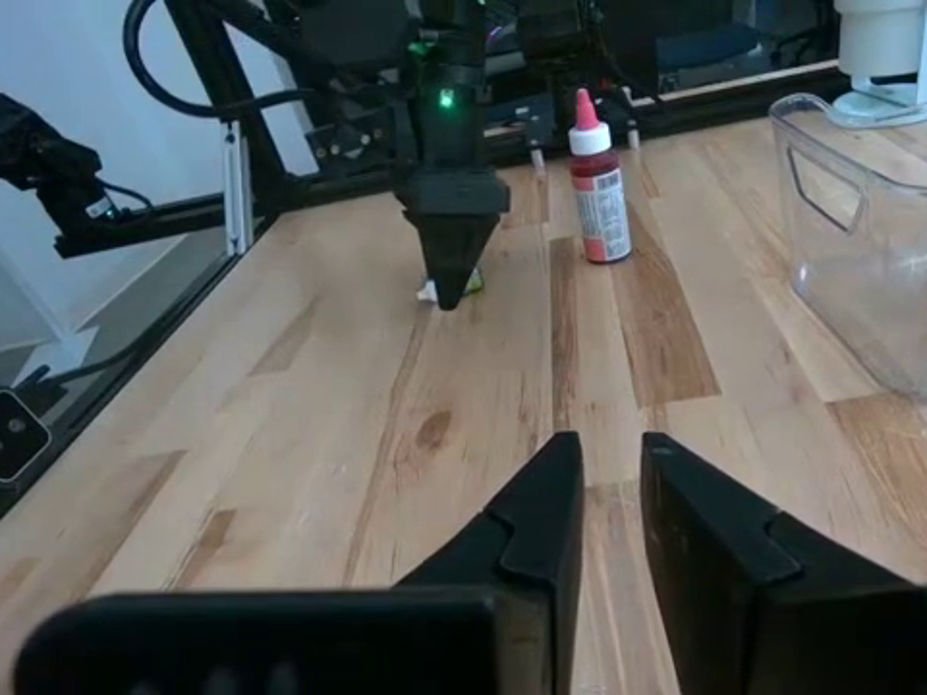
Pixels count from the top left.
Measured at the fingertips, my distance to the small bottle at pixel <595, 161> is 35 centimetres.
